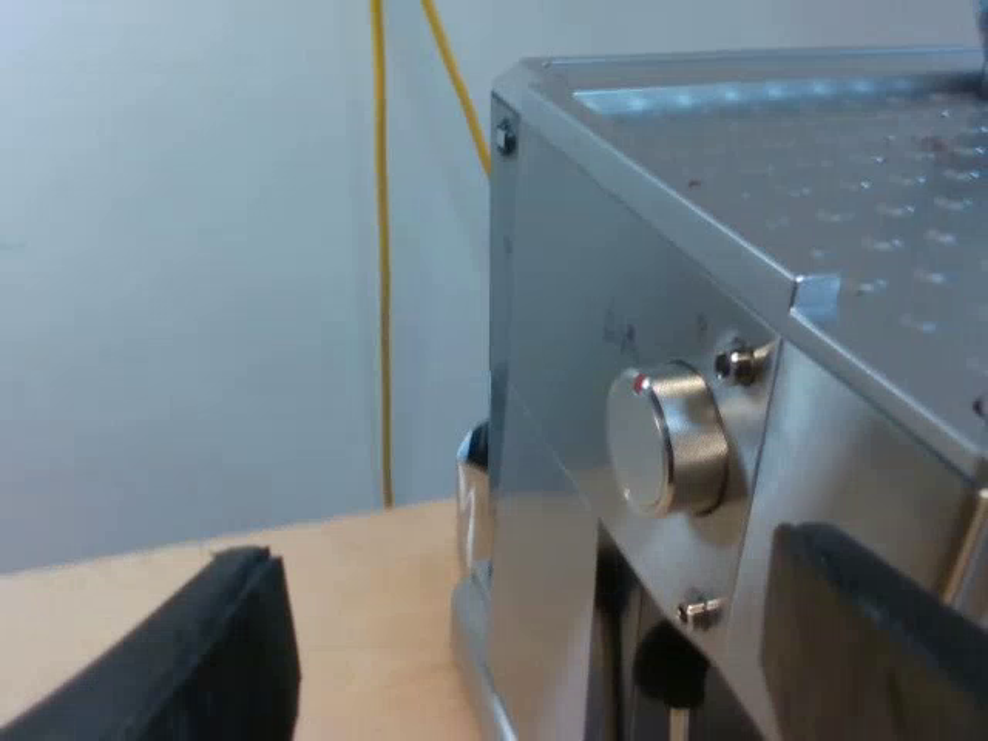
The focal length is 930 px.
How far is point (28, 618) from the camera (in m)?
0.551
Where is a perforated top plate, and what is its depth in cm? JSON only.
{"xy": [865, 201], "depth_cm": 23.6}
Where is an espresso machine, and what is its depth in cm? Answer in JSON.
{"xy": [541, 309], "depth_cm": 33.4}
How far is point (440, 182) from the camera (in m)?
1.028
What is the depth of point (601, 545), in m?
0.303
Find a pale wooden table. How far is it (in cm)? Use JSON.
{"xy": [357, 587], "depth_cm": 58.1}
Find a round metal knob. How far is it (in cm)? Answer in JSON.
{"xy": [669, 440], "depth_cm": 21.9}
